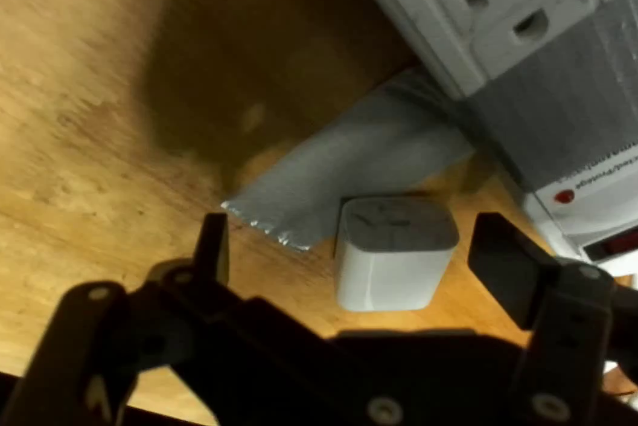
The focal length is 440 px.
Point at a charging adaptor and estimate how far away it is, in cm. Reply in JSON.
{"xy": [393, 275], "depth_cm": 17.5}
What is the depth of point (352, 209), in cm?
17.9
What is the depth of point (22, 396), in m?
0.08
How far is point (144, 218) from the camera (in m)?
0.19
